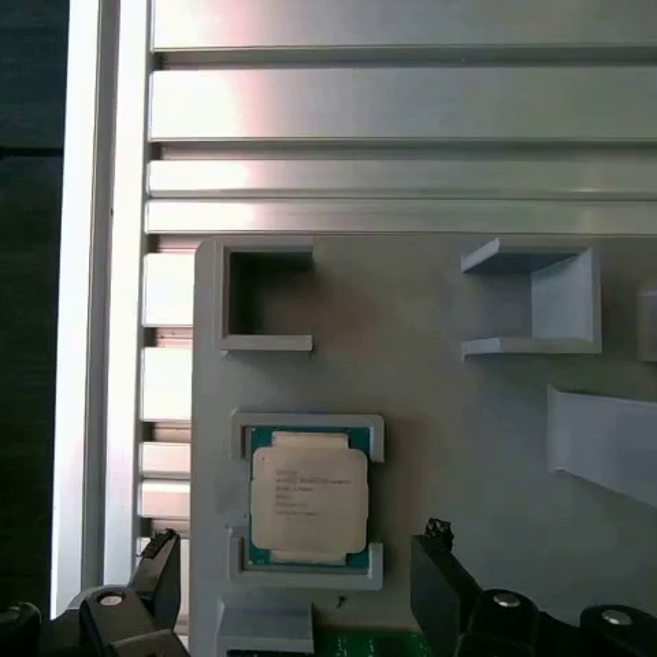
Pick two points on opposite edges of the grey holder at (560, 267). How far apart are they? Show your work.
Actual size ≈ 3.8 cm
Edge pixels: (531, 238), (531, 353)
Apparent size = 353 - 238 = 115 px
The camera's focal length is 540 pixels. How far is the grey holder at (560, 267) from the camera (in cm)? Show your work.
Depth = focal length * actual size / apparent size = 540 * 3.8 / 115 = 17.8 cm
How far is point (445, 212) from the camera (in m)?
0.22
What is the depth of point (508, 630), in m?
0.10
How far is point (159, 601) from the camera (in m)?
0.12
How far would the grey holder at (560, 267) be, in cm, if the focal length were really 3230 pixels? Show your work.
Depth = focal length * actual size / apparent size = 3230 * 3.8 / 115 = 106.7 cm
